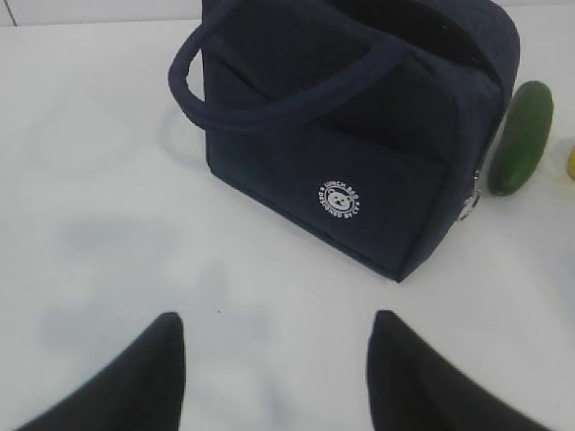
How much lateral travel brings the tool tip in line with the bag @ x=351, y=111? right by 4.9 cm
For the tool to point directly at the handle strap, does it move up or down in the camera picture? up
Tell me how far into the scene the cucumber @ x=528, y=125 sits, measured from the camera. 44.1 cm
